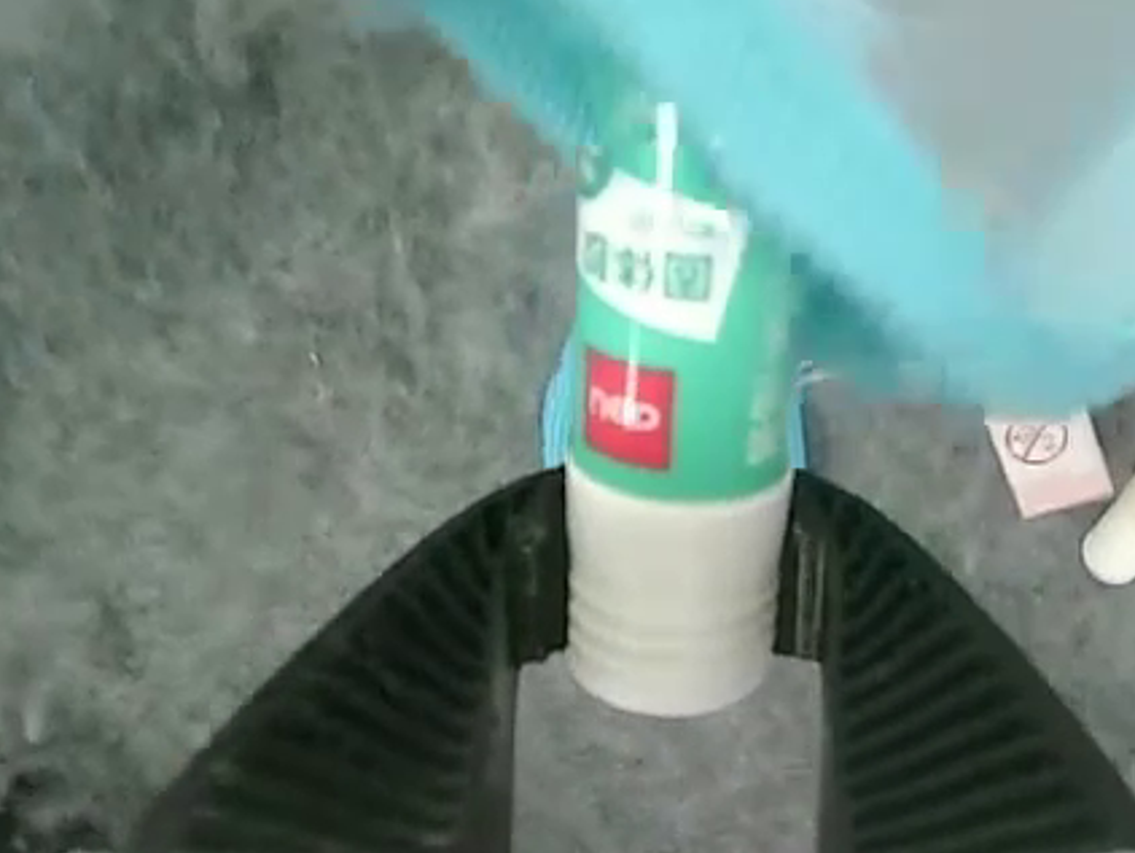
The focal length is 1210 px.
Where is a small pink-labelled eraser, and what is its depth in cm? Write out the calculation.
Pixel: (1052, 458)
Endpoints: (1005, 468), (1100, 447)
Apparent size = √((1100 − 1005)² + (468 − 447)²) = 97 px
Physical size ≈ 1.6 cm
Depth = focal length × physical size / apparent size = 1210 × 1.6 / 97 = 20.0 cm
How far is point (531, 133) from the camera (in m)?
0.191
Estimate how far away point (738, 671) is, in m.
0.122
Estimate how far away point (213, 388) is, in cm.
21.0
